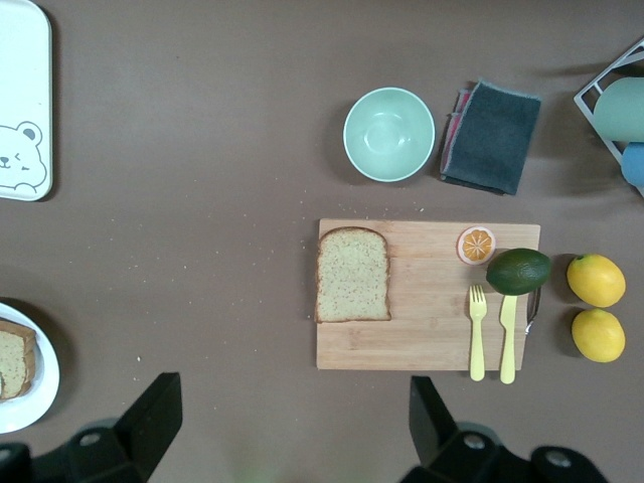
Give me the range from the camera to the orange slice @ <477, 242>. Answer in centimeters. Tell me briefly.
Estimated at 57.1 centimeters.
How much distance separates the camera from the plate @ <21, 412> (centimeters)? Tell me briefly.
Approximately 60.8 centimeters.
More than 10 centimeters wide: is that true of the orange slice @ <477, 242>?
No
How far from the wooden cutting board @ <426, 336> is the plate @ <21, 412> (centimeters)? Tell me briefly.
approx 64.6 centimeters
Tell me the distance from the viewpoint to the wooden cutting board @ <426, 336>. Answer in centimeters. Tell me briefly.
Looks like 60.3 centimeters.
